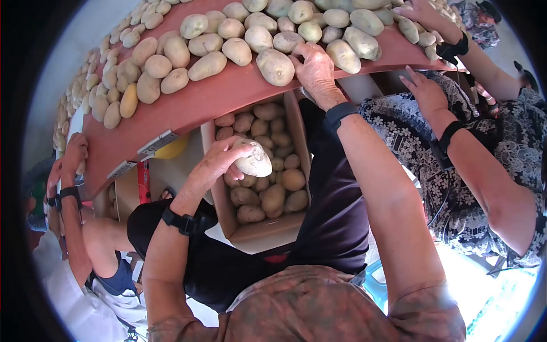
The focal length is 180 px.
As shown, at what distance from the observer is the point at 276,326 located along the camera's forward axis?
0.173m

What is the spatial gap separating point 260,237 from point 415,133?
1.587 ft

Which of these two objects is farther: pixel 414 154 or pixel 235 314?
pixel 414 154

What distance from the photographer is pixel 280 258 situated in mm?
408

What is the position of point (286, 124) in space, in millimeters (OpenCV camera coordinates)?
(-10, -179, 589)

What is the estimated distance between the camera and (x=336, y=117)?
0.857 ft

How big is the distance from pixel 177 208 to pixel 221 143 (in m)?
0.136

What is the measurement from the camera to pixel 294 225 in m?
0.491

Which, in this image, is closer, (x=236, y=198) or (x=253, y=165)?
(x=253, y=165)

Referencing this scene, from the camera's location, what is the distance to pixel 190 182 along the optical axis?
0.246 m

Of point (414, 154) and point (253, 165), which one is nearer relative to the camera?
point (253, 165)

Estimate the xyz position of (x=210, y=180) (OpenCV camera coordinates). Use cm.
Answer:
(-12.8, 0.6, 26.9)

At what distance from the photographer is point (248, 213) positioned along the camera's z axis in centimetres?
52.0

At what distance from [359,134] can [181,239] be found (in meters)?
0.327

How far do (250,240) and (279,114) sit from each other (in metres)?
0.419

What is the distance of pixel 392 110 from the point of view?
366 millimetres

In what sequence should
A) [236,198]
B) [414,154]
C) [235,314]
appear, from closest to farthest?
[235,314], [414,154], [236,198]

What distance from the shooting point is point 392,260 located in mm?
165

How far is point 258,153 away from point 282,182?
0.737 ft

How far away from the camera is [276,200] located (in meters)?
0.506

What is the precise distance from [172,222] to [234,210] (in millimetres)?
323

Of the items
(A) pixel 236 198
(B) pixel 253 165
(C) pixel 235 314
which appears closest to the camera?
(C) pixel 235 314

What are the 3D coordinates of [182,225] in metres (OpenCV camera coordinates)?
(-0.173, 0.078, 0.238)
